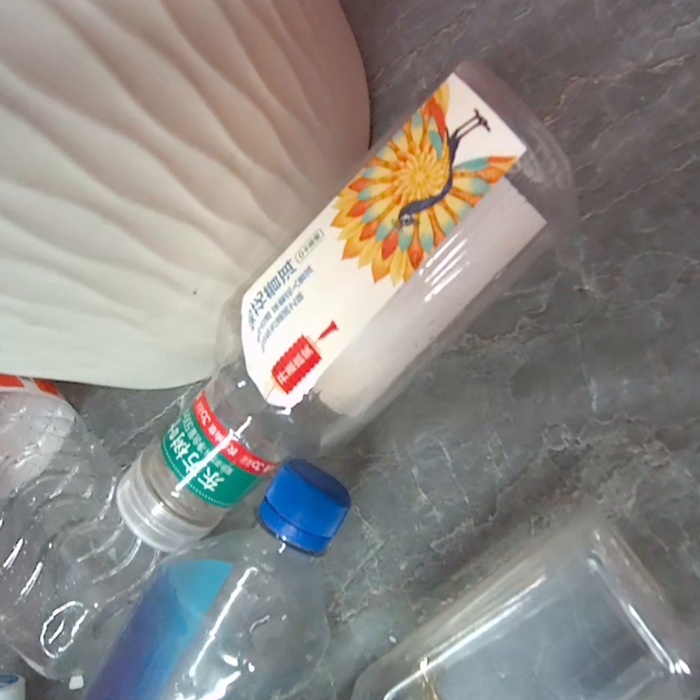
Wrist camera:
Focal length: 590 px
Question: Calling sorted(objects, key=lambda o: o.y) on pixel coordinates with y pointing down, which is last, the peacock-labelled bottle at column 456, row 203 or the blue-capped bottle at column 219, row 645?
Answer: The blue-capped bottle

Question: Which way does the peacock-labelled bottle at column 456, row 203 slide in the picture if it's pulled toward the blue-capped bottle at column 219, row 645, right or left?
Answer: Left

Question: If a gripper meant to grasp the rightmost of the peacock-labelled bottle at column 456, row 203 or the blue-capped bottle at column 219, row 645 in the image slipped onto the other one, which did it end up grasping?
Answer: The blue-capped bottle

